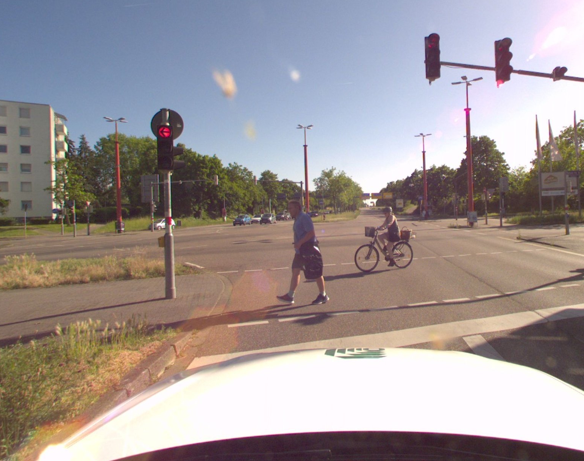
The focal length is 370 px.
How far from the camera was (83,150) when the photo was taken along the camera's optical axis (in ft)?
287

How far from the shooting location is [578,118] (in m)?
29.2

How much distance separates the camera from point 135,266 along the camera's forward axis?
10567 mm

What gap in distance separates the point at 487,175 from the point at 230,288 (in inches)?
2527

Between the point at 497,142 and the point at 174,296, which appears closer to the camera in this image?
the point at 174,296

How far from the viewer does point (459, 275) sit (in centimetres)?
820

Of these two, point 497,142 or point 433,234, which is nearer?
point 433,234

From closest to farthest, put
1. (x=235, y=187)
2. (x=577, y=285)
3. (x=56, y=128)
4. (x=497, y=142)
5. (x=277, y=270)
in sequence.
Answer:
(x=577, y=285)
(x=277, y=270)
(x=497, y=142)
(x=56, y=128)
(x=235, y=187)

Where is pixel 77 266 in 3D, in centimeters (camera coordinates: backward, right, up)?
(-1100, -559, -90)

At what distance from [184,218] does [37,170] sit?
21790mm

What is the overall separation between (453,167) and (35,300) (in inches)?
2811

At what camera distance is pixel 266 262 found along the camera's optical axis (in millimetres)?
11900

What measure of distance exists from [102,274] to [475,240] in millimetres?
14916

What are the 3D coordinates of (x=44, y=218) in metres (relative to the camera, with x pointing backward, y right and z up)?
(-63.42, -37.00, 2.17)

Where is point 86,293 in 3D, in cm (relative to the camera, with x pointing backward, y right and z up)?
(-829, -403, -123)

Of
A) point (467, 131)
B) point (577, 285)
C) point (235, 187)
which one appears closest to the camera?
point (577, 285)

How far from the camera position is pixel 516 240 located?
15.9 meters

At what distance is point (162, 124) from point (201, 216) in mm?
66181

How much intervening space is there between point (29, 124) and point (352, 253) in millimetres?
66298

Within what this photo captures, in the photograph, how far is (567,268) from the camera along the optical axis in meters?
8.36

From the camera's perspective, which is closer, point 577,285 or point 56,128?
point 577,285

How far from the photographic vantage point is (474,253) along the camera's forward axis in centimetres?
1188

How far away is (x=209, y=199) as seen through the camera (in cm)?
8227
